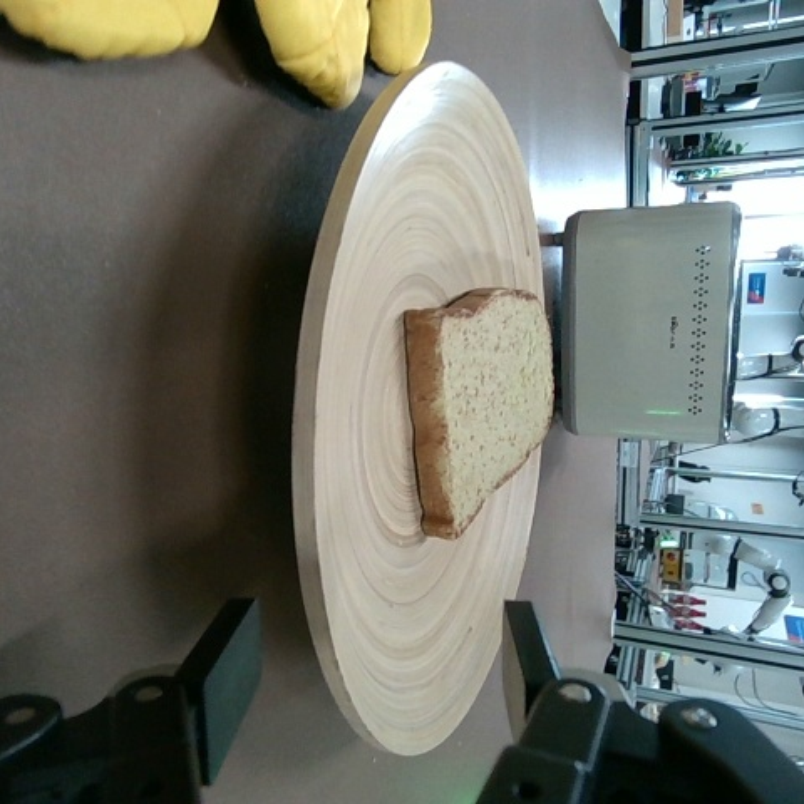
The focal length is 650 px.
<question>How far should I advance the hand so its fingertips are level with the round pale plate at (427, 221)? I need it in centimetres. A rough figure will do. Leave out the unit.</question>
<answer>15</answer>
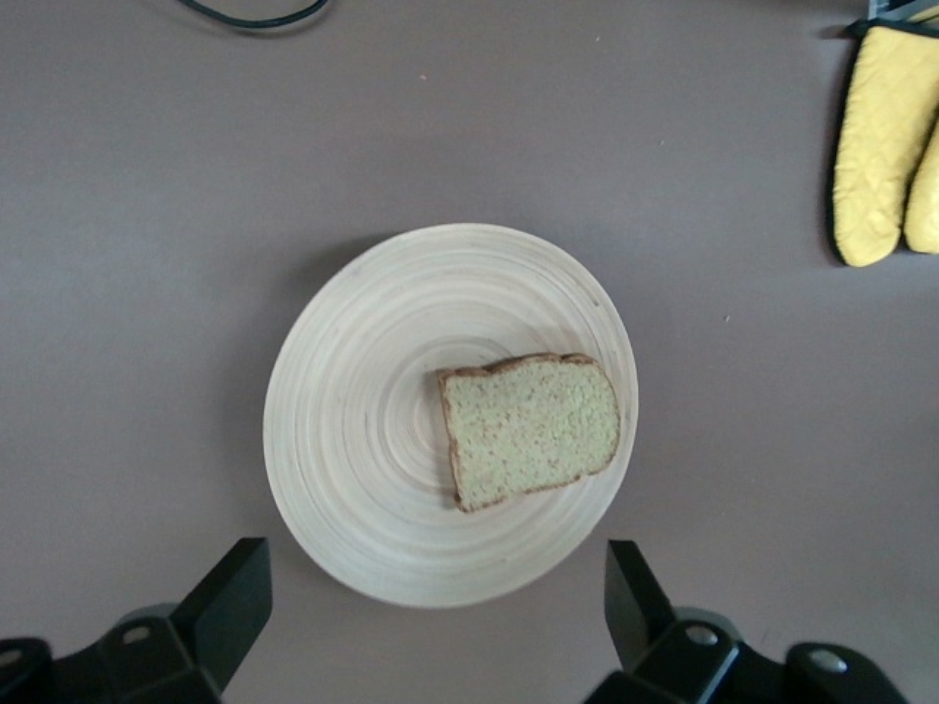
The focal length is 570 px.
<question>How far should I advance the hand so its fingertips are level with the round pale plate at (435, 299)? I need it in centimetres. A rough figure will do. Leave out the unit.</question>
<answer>28</answer>
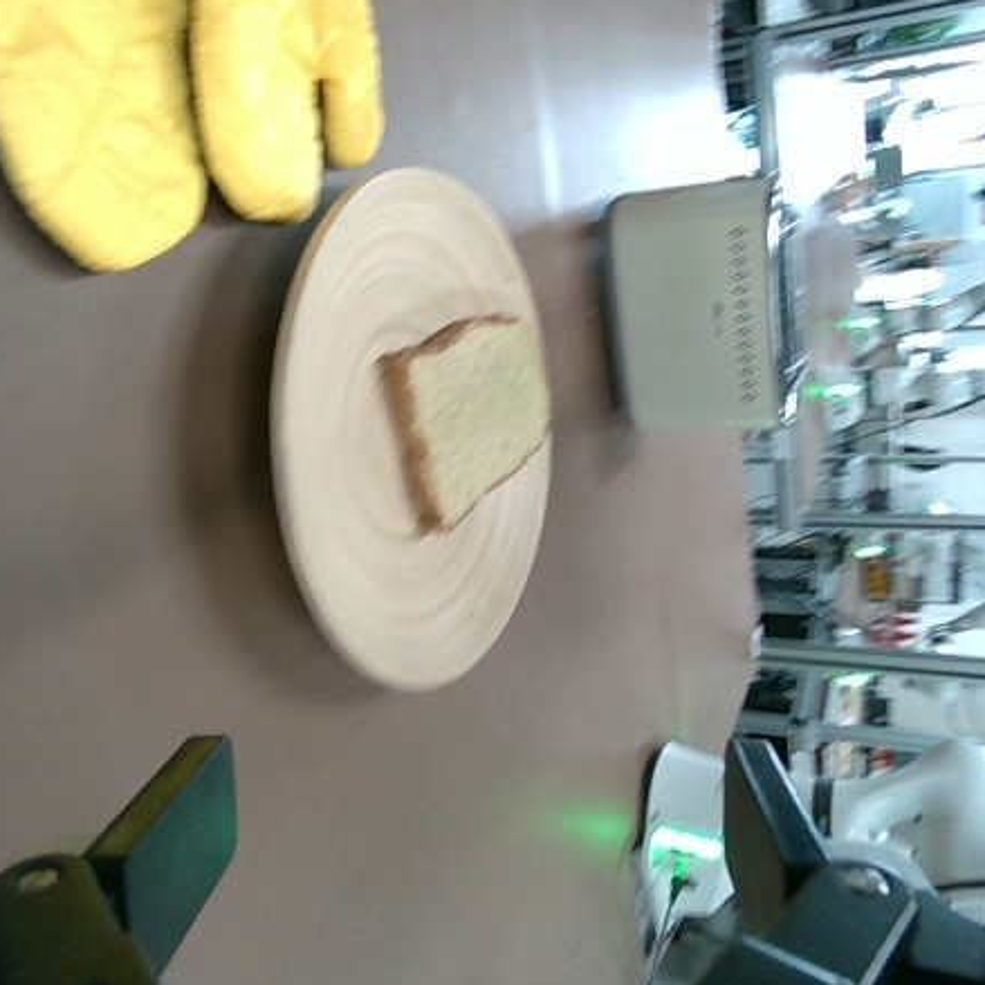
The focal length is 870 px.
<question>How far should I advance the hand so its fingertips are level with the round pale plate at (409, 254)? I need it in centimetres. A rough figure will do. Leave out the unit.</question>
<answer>37</answer>
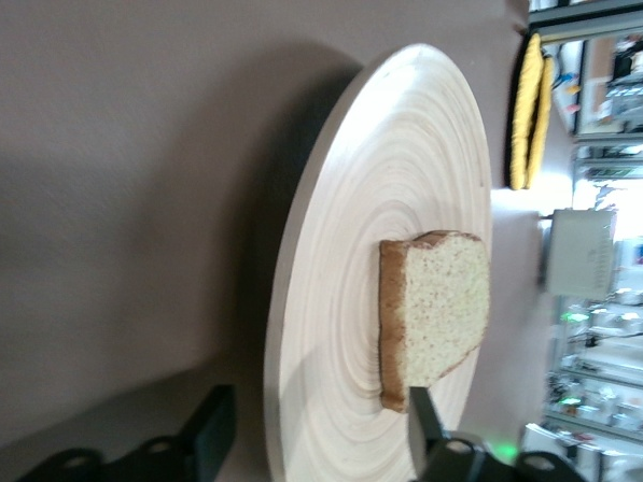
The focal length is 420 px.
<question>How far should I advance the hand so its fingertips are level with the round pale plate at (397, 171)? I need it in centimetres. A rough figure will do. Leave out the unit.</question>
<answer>10</answer>
